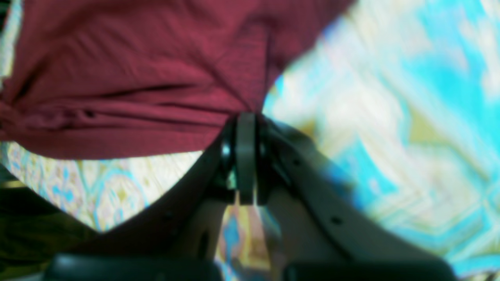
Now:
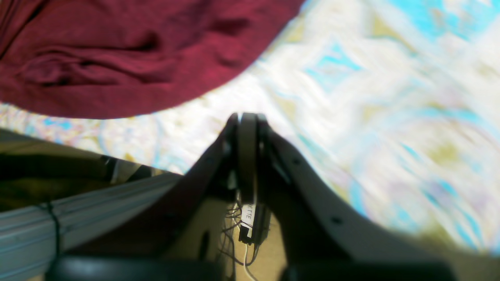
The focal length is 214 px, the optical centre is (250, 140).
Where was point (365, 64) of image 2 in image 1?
[397, 179]
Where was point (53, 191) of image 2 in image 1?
hidden
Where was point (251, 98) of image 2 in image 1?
hidden
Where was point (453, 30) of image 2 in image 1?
out of view
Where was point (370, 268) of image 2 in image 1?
on the gripper
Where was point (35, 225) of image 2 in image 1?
out of view
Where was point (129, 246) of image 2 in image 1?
on the gripper
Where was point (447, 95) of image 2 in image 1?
out of view
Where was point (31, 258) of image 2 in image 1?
out of view
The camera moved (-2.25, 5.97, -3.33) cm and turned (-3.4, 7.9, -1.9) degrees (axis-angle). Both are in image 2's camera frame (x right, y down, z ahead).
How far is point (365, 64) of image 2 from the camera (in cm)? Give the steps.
In image 1: (397, 179)
Lens distortion: small
Corrected for the turn = (397, 179) rotated by (3.4, -7.9, 1.9) degrees = (355, 167)
Shift in y = 167 - 64 = 103 px
Pixels from centre = 167 - 140 = 27 px
Depth = (focal length * move down - pixels from centre * move ahead) / shift = (214 * 5.97 - 27 * (-3.33)) / 103 = (1277.58 - (-89.91)) / 103 = 1367.49 / 103 = 13.3 cm
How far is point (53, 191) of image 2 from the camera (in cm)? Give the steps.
In image 1: hidden, so can't triangulate
Depth by eye ~ 82.9 cm
